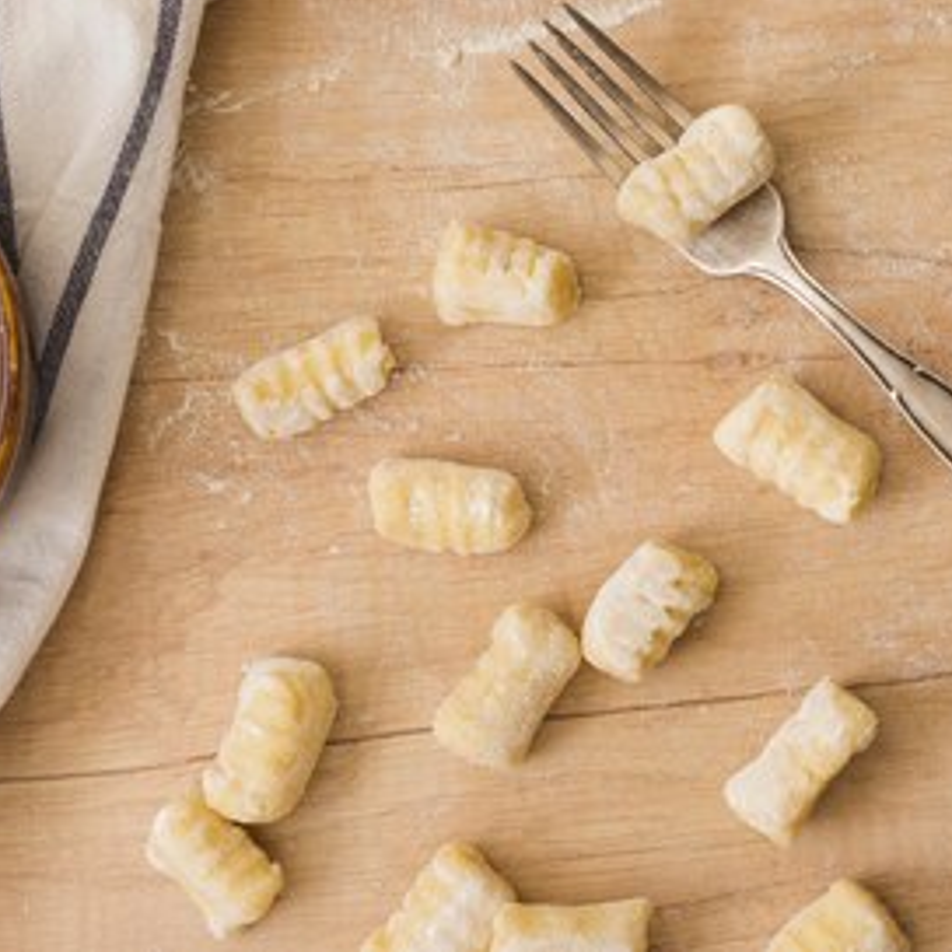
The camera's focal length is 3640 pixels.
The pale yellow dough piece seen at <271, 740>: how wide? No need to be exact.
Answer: 2 cm
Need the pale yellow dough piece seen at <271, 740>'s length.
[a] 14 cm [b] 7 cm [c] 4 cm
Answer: c
